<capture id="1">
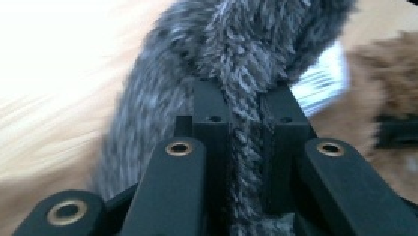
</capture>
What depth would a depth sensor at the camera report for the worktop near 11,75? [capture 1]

29.5 cm

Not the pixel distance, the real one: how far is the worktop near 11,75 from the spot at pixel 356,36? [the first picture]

34.6 cm

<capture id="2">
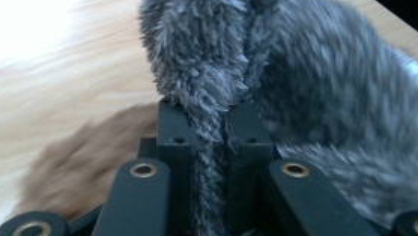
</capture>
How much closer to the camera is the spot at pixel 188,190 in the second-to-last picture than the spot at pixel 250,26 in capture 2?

4.8 cm

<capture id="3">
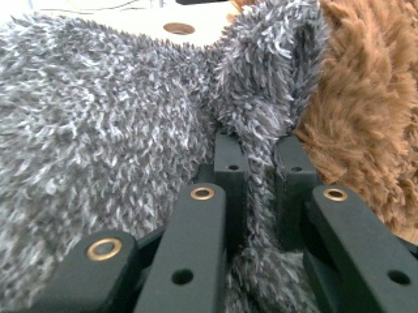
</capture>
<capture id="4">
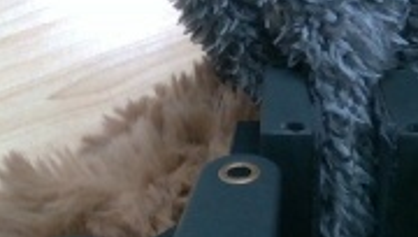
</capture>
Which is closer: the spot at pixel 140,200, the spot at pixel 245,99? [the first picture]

the spot at pixel 140,200

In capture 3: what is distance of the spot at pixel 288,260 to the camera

8.0 cm

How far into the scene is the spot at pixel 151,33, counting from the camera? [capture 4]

26.3 cm

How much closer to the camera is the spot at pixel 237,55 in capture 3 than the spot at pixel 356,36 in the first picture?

24.6 cm

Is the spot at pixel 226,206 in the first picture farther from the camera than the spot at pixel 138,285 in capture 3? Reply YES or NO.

YES

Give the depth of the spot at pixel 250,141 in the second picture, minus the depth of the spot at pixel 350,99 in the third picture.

-2.4 cm

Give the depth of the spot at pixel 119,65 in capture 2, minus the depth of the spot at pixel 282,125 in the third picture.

17.6 cm

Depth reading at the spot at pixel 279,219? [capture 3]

8.3 cm

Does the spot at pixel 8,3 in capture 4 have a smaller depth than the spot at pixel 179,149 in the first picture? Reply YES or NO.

NO

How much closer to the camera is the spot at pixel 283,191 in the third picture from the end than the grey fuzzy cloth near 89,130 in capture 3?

3.3 cm

